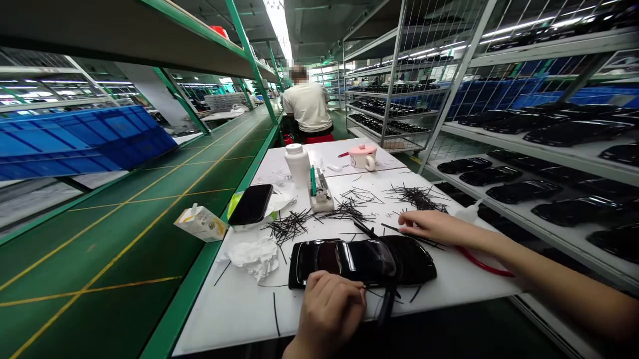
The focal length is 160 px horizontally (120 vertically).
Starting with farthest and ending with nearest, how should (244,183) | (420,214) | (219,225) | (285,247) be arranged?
(244,183) > (219,225) > (285,247) > (420,214)

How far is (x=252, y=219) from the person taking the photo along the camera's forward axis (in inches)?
14.56

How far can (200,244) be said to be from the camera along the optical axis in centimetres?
37.6

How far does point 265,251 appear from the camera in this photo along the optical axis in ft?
1.015

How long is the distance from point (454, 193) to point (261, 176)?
42.38 inches

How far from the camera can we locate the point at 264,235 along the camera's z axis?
373 mm

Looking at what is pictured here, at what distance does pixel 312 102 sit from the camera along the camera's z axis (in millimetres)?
1468

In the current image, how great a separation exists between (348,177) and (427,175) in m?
1.059

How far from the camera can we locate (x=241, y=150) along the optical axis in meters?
0.931

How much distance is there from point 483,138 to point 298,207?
2.437ft

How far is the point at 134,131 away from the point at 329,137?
145.0 cm

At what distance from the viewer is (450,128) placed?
0.699m

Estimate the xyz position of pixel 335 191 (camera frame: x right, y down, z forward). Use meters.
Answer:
(0.030, 0.050, 0.488)

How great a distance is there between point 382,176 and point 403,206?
180mm

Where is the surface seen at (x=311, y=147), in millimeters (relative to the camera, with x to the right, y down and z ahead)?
(-84, -236, 892)

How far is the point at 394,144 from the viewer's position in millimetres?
1918

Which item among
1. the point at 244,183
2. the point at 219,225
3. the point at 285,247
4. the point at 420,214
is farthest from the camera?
the point at 244,183

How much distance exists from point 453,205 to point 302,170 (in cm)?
41.9

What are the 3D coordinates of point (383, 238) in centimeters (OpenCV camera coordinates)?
(10.9, 15.0, 30.0)

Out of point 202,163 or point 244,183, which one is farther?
point 202,163

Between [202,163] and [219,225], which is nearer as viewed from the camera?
[219,225]

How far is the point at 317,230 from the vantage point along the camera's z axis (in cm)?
36.8

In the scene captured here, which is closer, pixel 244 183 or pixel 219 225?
pixel 219 225
